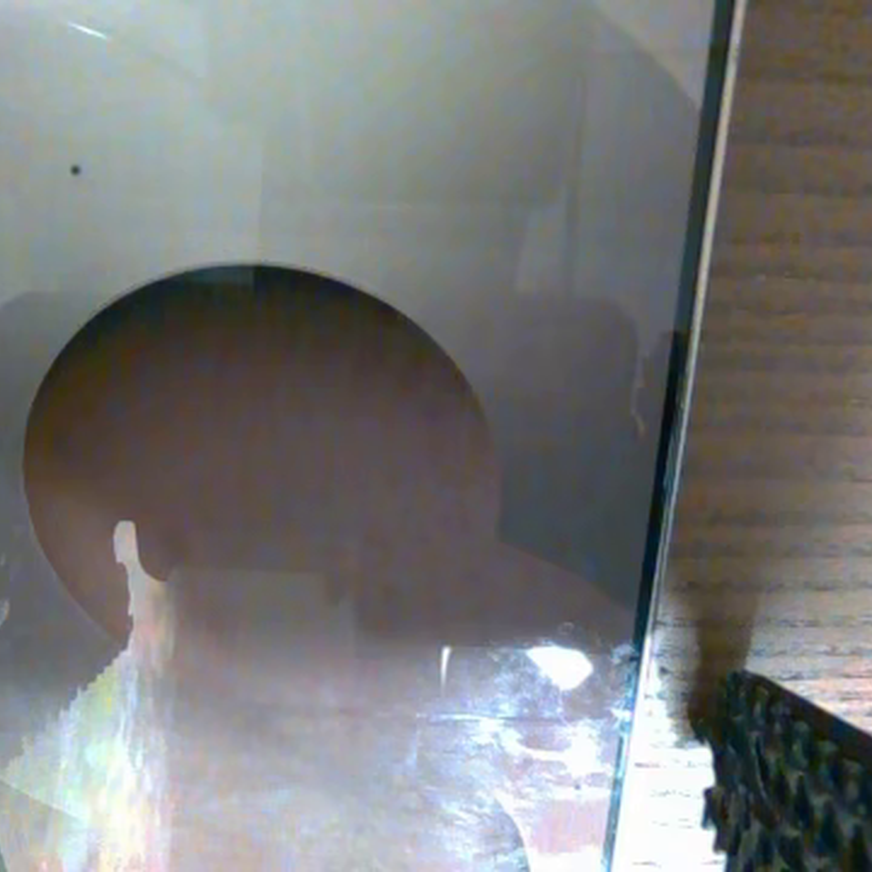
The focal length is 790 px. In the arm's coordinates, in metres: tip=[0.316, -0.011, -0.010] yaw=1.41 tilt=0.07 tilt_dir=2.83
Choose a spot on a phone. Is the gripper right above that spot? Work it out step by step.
Phone: at (250, 255)
Spot straight below the gripper: (337, 714)
Error right in the image: about -0.009 m
Error up in the image: about 0.055 m
Image right, in the arm's axes = (cos(yaw), sin(yaw)) = (cos(1.41), sin(1.41)) = (0.160, 0.987)
Image up, in the arm's axes = (-sin(yaw), cos(yaw)) = (-0.987, 0.160)
Move = error right * image right + error up * image up = -0.009 * (0.160, 0.987) + 0.055 * (-0.987, 0.160) = (-0.056, 0.000) m
Target = tip + move = (0.316, -0.011) + (-0.056, 0.000) = (0.260, -0.011) m
Length of the move = sqrt((-0.056)^2 + 0.000^2) = 0.056 m
Lined up (within 0.02 m)? 0.056 >= 0.02, so no
